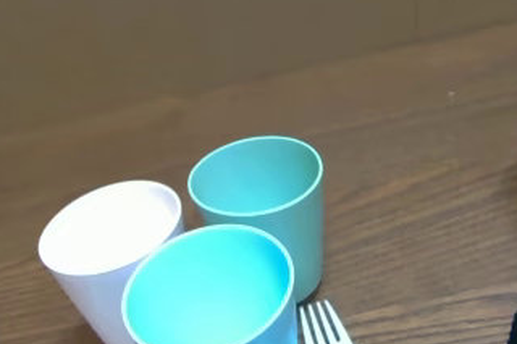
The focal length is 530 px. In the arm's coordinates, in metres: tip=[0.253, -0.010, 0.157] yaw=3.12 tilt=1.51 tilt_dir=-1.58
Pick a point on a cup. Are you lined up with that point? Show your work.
Cup: pixel (107, 230)
Spot straight below the gripper: below the image
Gap right in the image ≈ -0.105 m
Gap up in the image ≈ 0.170 m
Image right, in the arm's axes = (cos(yaw), sin(yaw)) = (cos(3.12), sin(3.12)) = (-1.000, 0.022)
Image up, in the arm's axes = (-sin(yaw), cos(yaw)) = (-0.022, -1.000)
Move = gap right × image right + gap up × image up = -0.105 × (-1.000, 0.022) + 0.170 × (-0.022, -1.000) = (0.101, -0.172) m
New position = tip + move = (0.253, -0.010) + (0.101, -0.172) = (0.354, -0.182) m
Length of the move = √(0.101² + (-0.172)²) = 0.199 m
Lined up (within 0.02 m)? 0.199 ≥ 0.02, so no
